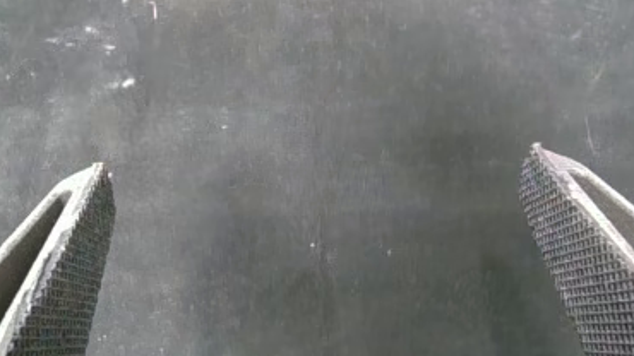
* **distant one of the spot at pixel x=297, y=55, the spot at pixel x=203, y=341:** spot at pixel x=297, y=55
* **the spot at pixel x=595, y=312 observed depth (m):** 0.101
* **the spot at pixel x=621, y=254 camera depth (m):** 0.093
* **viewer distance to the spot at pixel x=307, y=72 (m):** 0.228
